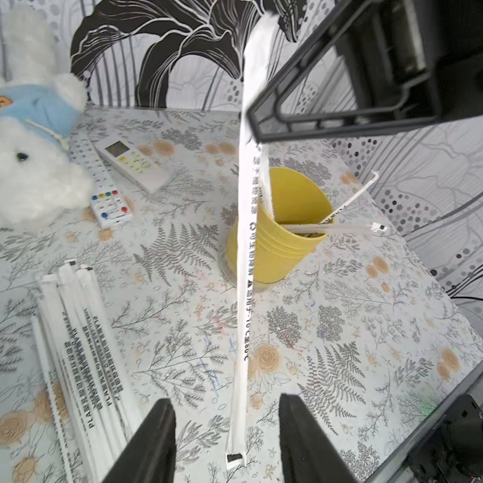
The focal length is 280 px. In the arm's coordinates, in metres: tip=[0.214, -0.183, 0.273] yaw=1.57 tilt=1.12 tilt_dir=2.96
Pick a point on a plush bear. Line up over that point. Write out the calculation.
Plush bear: pixel (25, 181)
Where the gripper would land: (141, 445)
Error right in the image ≈ -0.176 m
Error up in the image ≈ 0.234 m
Image right, in the arm's axes = (cos(yaw), sin(yaw)) = (cos(1.57), sin(1.57)) = (0.001, 1.000)
Image up, in the arm's axes = (-sin(yaw), cos(yaw)) = (-1.000, 0.001)
Move = error right · image right + error up · image up = -0.176 · (0.001, 1.000) + 0.234 · (-1.000, 0.001) = (-0.234, -0.176) m
Goal = tip + move = (0.214, -0.183) + (-0.234, -0.176) = (-0.020, -0.359) m
Distance to move = √((-0.234)² + (-0.176)²) = 0.293 m
Lined up to begin with (within 0.02 m)? 0.293 ≥ 0.02, so no
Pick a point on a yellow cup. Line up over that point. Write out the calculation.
Yellow cup: pixel (300, 204)
Where the gripper would land: (141, 445)
Error right in the image ≈ 0.173 m
Error up in the image ≈ 0.275 m
Image right, in the arm's axes = (cos(yaw), sin(yaw)) = (cos(1.57), sin(1.57)) = (0.001, 1.000)
Image up, in the arm's axes = (-sin(yaw), cos(yaw)) = (-1.000, 0.001)
Move = error right · image right + error up · image up = 0.173 · (0.001, 1.000) + 0.275 · (-1.000, 0.001) = (-0.275, 0.173) m
Goal = tip + move = (0.214, -0.183) + (-0.275, 0.173) = (-0.061, -0.010) m
Distance to move = √((-0.275)² + 0.173²) = 0.325 m
Lined up to begin with (within 0.02 m)? 0.325 ≥ 0.02, so no
